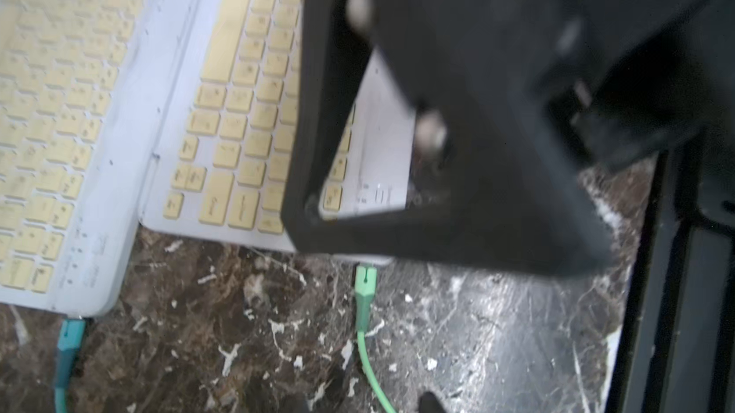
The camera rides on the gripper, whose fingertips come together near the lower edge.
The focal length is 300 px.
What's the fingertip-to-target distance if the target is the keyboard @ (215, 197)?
13.2 centimeters.
